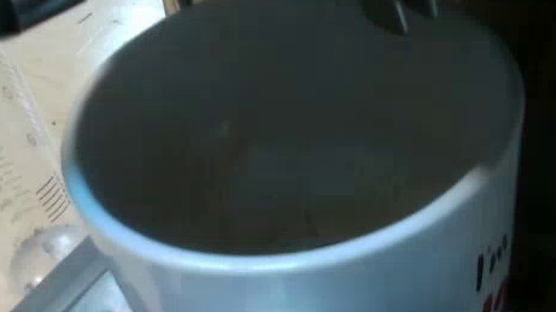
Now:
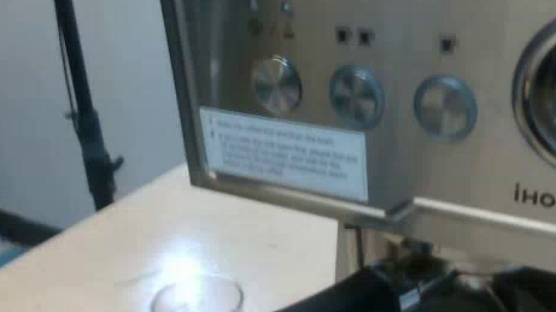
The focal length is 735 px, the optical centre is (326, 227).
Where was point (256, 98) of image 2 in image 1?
out of view
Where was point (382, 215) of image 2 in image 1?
out of view
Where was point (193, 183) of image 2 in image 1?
out of view
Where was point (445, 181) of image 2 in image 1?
out of view
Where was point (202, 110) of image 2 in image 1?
out of view
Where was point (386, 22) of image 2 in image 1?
out of view
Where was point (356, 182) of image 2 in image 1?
out of view
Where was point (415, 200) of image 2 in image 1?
out of view
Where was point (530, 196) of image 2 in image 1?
out of view
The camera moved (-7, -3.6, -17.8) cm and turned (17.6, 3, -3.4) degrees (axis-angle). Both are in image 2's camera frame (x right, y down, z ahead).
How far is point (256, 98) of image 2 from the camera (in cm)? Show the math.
Match in image 1: out of view, so can't triangulate
Depth ≈ 25.7 cm
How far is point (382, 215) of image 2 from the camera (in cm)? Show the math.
Match in image 1: out of view, so can't triangulate
Depth ≈ 25.0 cm
